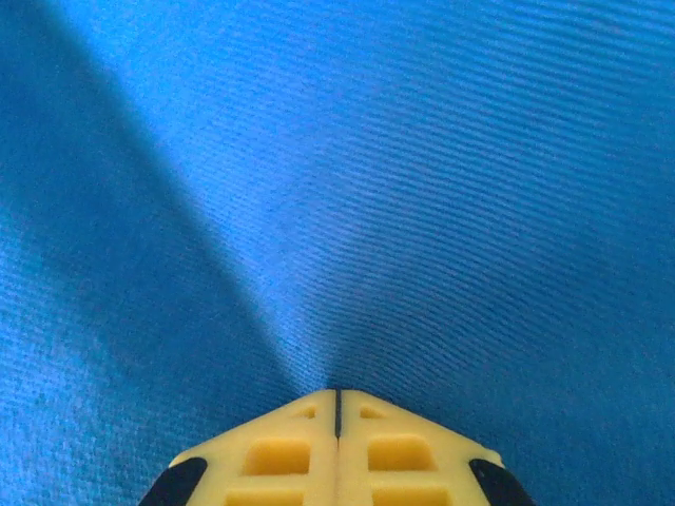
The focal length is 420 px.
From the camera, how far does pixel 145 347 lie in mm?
95

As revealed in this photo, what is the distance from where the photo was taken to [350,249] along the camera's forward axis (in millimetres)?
80

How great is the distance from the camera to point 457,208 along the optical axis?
75 mm

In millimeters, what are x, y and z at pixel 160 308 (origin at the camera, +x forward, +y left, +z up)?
(94, 40, -12)

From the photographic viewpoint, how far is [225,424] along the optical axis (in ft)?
0.31

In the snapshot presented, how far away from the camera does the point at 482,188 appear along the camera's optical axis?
0.07m

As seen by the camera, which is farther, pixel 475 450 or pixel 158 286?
pixel 158 286

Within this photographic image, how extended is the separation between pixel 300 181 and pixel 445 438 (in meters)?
0.05

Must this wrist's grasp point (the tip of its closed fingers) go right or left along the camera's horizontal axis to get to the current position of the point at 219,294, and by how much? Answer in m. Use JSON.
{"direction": "left", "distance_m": 0.027}

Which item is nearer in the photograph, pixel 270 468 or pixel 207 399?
pixel 270 468

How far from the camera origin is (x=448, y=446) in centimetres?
6.7

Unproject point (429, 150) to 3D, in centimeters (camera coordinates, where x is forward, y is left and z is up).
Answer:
(7.3, -1.6, 1.9)

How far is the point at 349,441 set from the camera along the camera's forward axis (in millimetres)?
69

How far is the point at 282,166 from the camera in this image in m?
0.08

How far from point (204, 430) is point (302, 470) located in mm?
35

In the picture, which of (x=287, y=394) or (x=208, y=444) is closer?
(x=208, y=444)

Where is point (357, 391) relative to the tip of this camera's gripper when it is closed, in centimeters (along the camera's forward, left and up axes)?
(-0.4, -0.4, 0.6)

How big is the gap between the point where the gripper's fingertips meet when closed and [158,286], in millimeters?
50

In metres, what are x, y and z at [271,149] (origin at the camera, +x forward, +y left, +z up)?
(0.080, 0.013, 0.021)

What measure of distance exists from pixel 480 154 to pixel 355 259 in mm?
30

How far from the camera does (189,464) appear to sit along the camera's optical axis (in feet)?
0.20

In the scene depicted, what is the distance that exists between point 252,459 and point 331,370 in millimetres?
26
